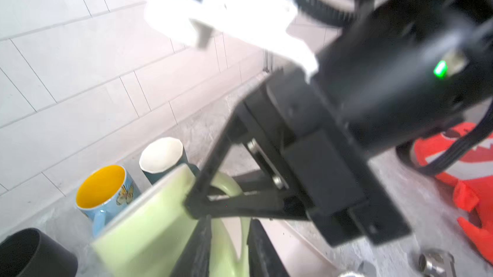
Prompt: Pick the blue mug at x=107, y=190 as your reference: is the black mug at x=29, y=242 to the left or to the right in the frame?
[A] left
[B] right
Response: [A]

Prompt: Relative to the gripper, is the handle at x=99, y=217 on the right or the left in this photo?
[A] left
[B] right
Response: [A]

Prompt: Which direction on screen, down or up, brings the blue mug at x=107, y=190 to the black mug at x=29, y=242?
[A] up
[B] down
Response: [B]

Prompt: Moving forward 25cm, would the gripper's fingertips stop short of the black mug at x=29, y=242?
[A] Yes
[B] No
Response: [B]

